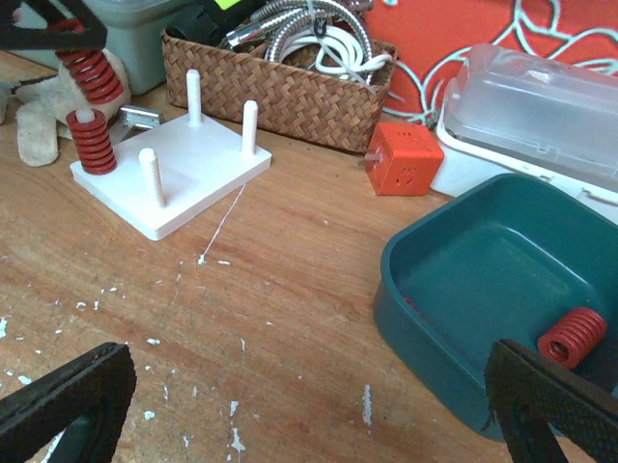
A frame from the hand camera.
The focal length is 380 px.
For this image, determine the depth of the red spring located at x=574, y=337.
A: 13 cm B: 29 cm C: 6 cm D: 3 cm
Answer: B: 29 cm
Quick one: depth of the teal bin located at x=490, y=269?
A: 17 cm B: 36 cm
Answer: B: 36 cm
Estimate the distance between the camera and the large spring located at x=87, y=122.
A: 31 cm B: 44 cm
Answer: A: 31 cm
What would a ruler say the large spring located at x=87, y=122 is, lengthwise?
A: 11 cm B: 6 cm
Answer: B: 6 cm
